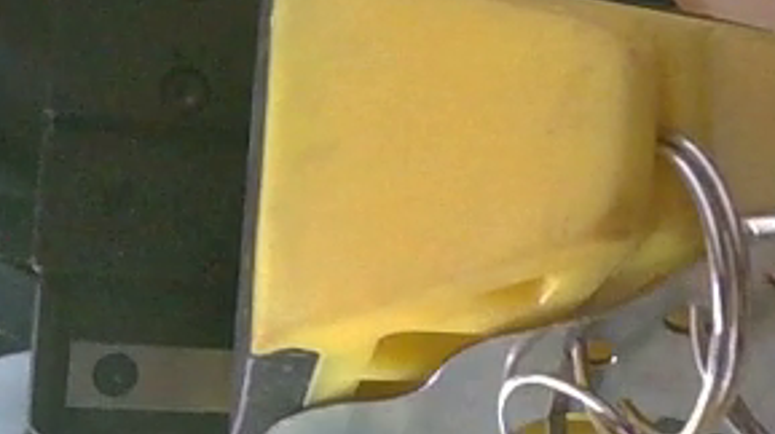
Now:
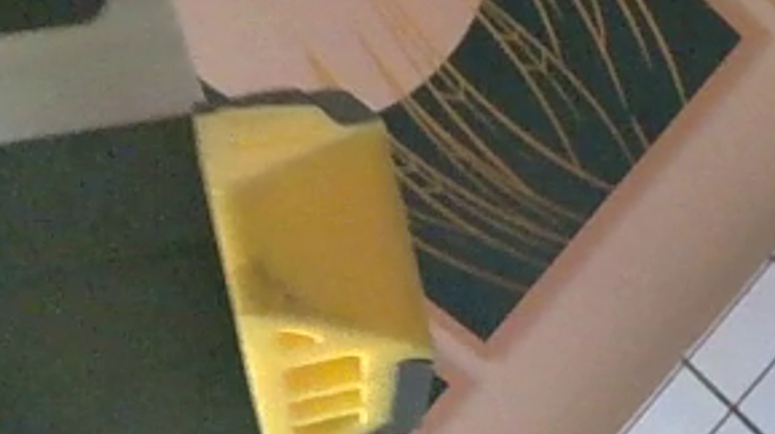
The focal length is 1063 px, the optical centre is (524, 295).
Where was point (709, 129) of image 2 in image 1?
hidden
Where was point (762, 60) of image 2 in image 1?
hidden
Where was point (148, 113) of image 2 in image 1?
moved
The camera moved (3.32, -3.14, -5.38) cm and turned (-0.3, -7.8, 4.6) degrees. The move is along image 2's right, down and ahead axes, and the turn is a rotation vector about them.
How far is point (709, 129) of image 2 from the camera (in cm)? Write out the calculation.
In image 1: hidden, so can't triangulate
Estimated depth ~ 82.2 cm
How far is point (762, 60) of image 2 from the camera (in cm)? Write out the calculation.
In image 1: hidden, so can't triangulate
Estimated depth ~ 81.5 cm
